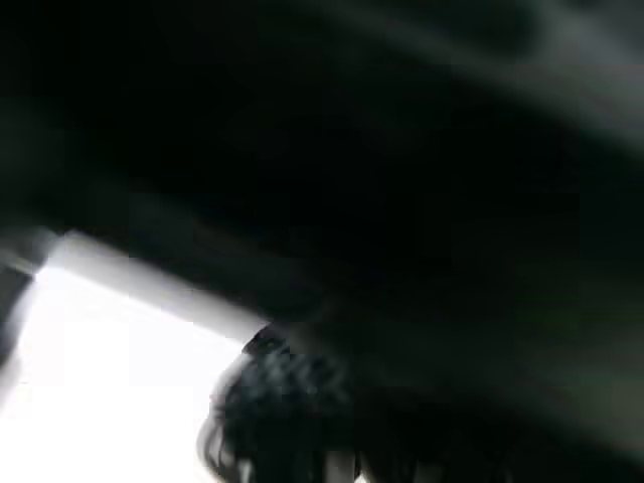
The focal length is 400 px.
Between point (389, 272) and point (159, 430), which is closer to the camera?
point (389, 272)

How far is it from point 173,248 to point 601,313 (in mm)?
103

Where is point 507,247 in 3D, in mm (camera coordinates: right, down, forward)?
(39, 1, 81)

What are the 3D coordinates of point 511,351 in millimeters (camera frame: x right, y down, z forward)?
(40, 23, 81)

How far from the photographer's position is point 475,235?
7.8 centimetres

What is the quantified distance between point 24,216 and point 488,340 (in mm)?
95

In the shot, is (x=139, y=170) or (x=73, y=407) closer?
(x=139, y=170)

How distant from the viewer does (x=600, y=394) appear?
0.10 m

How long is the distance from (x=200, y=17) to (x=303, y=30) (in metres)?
0.02

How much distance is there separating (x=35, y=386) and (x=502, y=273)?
0.14 meters

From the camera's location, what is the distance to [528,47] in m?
0.13

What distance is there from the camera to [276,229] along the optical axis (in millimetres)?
77

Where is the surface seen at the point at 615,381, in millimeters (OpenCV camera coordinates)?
(79, 38, 105)

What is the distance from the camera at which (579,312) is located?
0.302ft

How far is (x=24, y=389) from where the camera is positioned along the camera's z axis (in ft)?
0.50

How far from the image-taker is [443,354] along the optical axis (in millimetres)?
79

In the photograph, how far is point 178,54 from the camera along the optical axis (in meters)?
0.09

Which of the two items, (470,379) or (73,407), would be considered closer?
(470,379)

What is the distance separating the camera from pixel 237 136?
8.3 cm

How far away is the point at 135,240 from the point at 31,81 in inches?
1.50

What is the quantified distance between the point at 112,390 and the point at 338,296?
0.08 meters
